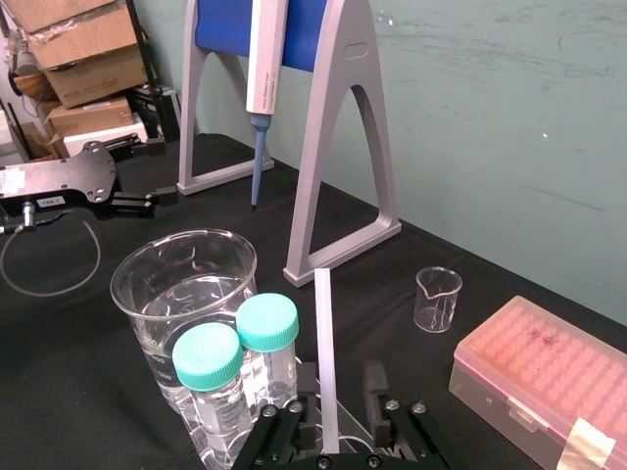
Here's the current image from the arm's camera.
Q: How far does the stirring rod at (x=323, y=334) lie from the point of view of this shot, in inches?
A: About 6.6 in.
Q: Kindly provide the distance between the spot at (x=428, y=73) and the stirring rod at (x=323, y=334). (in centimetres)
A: My estimate is 65.0 cm.
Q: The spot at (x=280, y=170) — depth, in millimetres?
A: I'd estimate 651 mm.
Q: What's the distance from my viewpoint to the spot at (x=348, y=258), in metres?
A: The camera is 0.443 m from the spot at (x=348, y=258).
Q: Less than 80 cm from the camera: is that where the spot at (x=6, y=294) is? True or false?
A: True.
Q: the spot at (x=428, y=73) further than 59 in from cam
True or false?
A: False.
